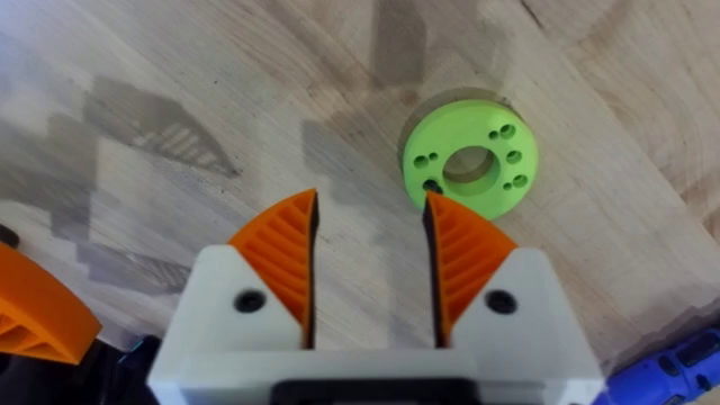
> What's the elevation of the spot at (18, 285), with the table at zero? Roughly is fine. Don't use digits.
sixteen centimetres
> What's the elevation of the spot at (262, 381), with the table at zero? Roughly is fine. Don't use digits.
twenty-two centimetres
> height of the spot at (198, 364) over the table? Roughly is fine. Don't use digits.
twenty-one centimetres
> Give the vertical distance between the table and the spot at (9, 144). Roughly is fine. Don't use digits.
zero centimetres
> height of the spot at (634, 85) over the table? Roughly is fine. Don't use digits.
zero centimetres
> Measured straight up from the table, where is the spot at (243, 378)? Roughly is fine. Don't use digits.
twenty-one centimetres
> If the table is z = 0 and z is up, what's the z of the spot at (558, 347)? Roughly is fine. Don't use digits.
twenty centimetres
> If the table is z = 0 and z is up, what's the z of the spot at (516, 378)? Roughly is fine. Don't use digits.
twenty-one centimetres
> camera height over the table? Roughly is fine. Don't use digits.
twenty-seven centimetres
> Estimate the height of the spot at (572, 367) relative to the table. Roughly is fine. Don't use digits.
twenty-one centimetres
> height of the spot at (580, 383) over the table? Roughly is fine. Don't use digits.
twenty-one centimetres
